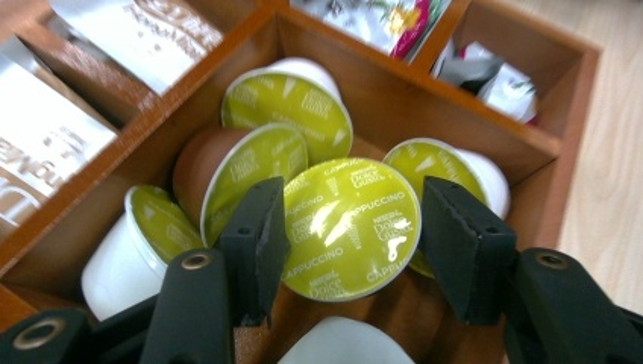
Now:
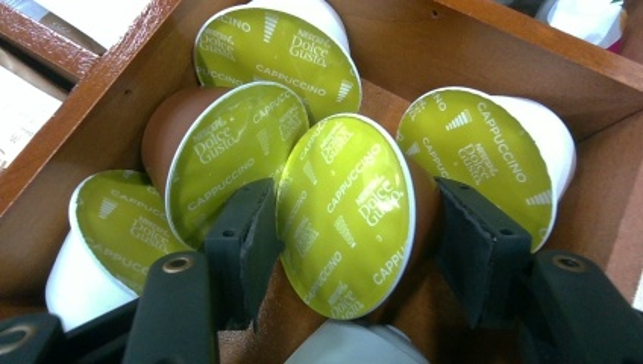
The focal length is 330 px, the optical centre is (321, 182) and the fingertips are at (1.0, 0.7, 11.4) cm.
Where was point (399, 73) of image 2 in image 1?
[379, 128]
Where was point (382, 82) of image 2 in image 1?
[365, 135]
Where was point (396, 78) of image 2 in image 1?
[376, 132]
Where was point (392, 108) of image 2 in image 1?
[372, 155]
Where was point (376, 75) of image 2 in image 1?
[361, 129]
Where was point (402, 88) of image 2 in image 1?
[381, 140]
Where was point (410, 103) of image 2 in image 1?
[387, 151]
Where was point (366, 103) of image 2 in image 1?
[351, 151]
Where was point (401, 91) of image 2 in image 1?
[379, 142]
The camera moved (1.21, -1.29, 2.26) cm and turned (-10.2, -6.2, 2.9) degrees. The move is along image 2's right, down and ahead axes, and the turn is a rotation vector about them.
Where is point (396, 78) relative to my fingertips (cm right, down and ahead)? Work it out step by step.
Same point in image 1: (376, 132)
Lens distortion: small, but the parallax is too slight for a reliable depth
Estimated depth: about 12.2 cm
Right of the camera = (x - centre x) * depth / focal length = (396 - 321) * 12.2 / 330 = 2.8 cm
Down from the camera = (y - centre y) * depth / focal length = (78 - 182) * 12.2 / 330 = -3.8 cm
From the fingertips = (right, down, depth) - fingertips = (2.8, -3.8, 12.2) - (1.0, 0.7, 11.4) = (1.8, -4.5, 0.8) cm
Between the fingers? no
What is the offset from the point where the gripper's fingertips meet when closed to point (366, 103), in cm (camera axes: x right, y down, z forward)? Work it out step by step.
Same point in image 1: (351, 151)
Lens distortion: small
Corrected for the turn = (351, 151) rotated by (10.2, 6.2, -2.9) degrees = (386, 87)
Disparity in x = 386 - 366 = 20 px
Pixels from centre = 386 - 321 = 65 px
Depth = (focal length * move right - pixels from centre * move ahead) / disparity = (330 * 1.21 - 65 * 2.26) / 20 = (399.3 - 146.9) / 20 = 252.4 / 20 = 12.6 cm
Right of the camera = (x - centre x) * depth / focal length = (366 - 321) * 12.6 / 330 = 1.7 cm
Down from the camera = (y - centre y) * depth / focal length = (103 - 182) * 12.6 / 330 = -3.0 cm
From the fingertips = (right, down, depth) - fingertips = (1.7, -3.0, 12.6) - (1.0, 0.7, 11.4) = (0.7, -3.7, 1.2) cm
Between the fingers? no
